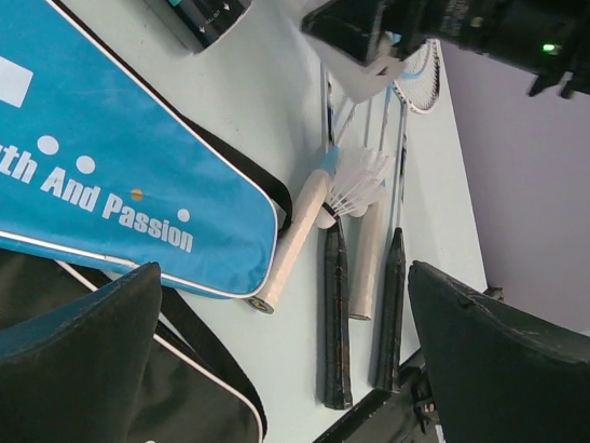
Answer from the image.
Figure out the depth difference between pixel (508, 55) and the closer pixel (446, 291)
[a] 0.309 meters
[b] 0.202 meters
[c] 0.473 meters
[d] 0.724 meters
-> [b]
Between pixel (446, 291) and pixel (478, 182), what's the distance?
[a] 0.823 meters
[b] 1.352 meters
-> [a]
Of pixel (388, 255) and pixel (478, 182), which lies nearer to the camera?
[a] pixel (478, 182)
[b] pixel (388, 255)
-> [b]
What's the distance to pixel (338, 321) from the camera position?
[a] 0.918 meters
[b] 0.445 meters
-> [b]
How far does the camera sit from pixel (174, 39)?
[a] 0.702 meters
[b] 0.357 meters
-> [b]
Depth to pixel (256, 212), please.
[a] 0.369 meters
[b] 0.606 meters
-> [a]
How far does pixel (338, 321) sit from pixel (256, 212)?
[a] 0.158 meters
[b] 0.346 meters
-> [a]
